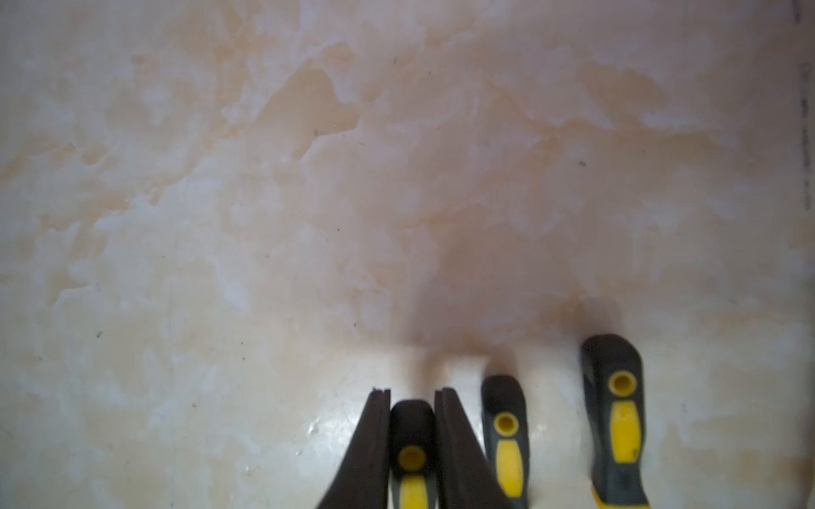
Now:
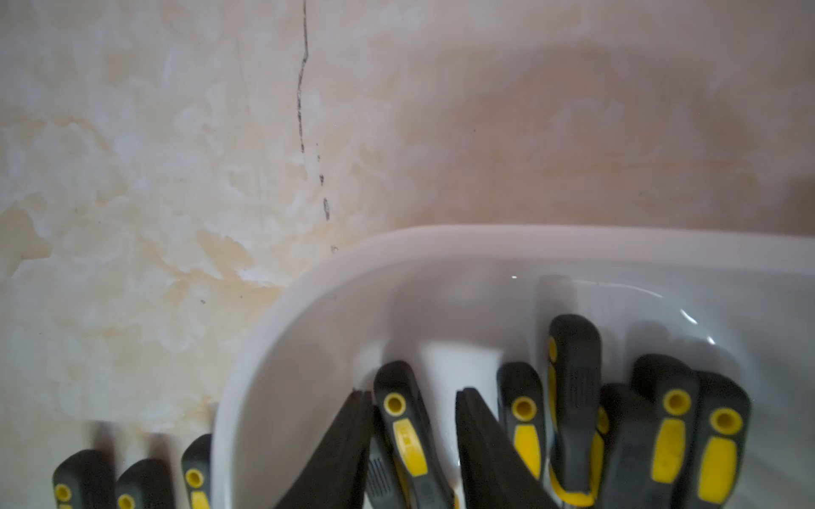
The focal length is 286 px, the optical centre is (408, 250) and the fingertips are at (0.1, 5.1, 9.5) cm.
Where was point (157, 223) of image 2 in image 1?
[520, 62]
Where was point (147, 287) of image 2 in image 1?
[497, 153]
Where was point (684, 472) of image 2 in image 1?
out of view
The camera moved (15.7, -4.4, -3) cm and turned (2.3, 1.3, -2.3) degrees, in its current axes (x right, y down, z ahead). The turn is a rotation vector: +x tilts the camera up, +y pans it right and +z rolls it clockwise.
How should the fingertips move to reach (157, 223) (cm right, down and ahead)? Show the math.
Same point in image 1: (520, 62)
Lens distortion: small
With the camera's turn undone = (520, 62) rotated by (-2.3, -1.3, 2.3) degrees = (517, 84)
Parallax in x = 517 - 157 = 360 px
Pixels from centre = 517 - 408 = 109 px
Depth = (focal length * move right - pixels from centre * move ahead) / parallax = (286 * 15.7 - 109 * (-3)) / 360 = (4490.2 - (-327)) / 360 = 4817.2 / 360 = 13.4 cm
Right of the camera = (x - centre x) * depth / focal length = (157 - 408) * 13.4 / 286 = -11.8 cm
Down from the camera = (y - centre y) * depth / focal length = (223 - 250) * 13.4 / 286 = -1.3 cm
From the fingertips = (right, down, depth) - fingertips = (-11.8, -1.3, 13.4) - (0.1, 5.1, 9.5) = (-11.9, -6.4, 3.9) cm
Between the fingers? no
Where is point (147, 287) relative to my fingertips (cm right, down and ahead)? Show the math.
Same point in image 1: (497, 153)
Lens distortion: small
With the camera's turn undone = (497, 153) rotated by (-2.3, -1.3, 2.3) degrees = (492, 170)
Parallax in x = 492 - 147 = 345 px
Pixels from centre = 492 - 408 = 84 px
Depth = (focal length * move right - pixels from centre * move ahead) / parallax = (286 * 15.7 - 84 * (-3)) / 345 = (4490.2 - (-252)) / 345 = 4742.2 / 345 = 13.7 cm
Right of the camera ~ -12.6 cm
Down from the camera ~ 1.6 cm
From the fingertips = (right, down, depth) - fingertips = (-12.6, 1.6, 13.7) - (0.1, 5.1, 9.5) = (-12.7, -3.5, 4.2) cm
Between the fingers? no
